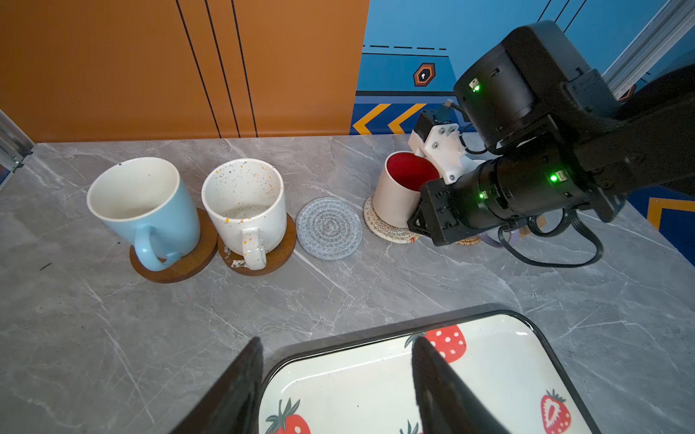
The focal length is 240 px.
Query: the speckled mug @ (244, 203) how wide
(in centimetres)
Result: 8.0 cm
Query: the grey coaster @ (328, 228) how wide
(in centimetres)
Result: 10.3 cm
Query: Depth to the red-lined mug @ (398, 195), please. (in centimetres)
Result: 33.2 cm
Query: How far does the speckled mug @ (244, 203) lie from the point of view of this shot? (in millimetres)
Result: 352 mm
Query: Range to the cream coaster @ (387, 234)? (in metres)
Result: 0.381 m
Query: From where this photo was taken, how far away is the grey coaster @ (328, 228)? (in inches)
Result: 14.9 in
